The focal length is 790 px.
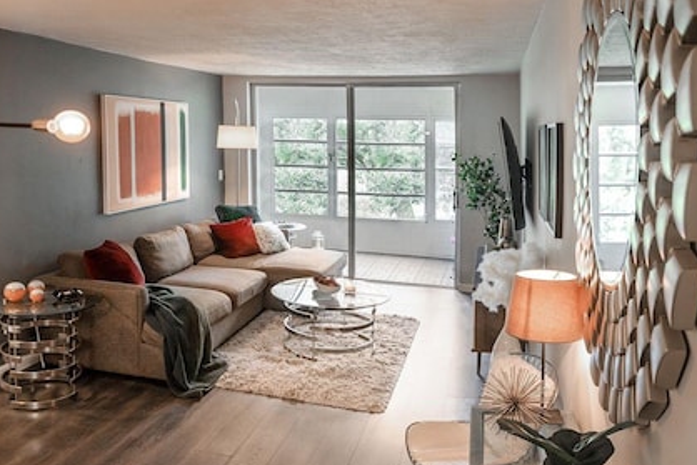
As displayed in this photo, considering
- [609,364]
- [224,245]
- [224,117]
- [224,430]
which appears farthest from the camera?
[224,117]

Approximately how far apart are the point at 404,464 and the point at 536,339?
199 centimetres

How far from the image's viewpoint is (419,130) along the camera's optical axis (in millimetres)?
9209

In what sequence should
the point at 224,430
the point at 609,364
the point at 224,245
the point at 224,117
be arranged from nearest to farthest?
the point at 609,364
the point at 224,430
the point at 224,245
the point at 224,117

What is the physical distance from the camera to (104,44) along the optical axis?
599 cm

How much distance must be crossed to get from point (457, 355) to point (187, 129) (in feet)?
12.4

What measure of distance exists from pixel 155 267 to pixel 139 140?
1.20m

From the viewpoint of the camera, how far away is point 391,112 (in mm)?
9215

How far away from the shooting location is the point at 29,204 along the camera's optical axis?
5.52 m

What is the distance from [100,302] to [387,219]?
471 centimetres

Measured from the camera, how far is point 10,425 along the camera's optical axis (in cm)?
446

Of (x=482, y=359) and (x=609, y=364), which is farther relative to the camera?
(x=482, y=359)

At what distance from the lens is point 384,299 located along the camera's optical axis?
631 centimetres

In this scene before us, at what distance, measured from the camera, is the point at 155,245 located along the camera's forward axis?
6844mm

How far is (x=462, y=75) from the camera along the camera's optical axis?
8.88 metres

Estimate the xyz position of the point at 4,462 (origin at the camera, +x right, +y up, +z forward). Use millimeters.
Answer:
(-1799, -1203, 3944)

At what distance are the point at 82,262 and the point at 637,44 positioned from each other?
4.76 m

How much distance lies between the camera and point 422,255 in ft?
31.2

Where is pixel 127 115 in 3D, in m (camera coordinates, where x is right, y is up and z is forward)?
(-1.94, 1.02, 6.84)

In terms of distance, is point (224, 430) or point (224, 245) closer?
point (224, 430)

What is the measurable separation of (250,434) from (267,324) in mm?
2519

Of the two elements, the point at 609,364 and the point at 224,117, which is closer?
the point at 609,364

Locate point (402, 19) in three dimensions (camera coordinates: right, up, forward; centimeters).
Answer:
(32, 127, 485)
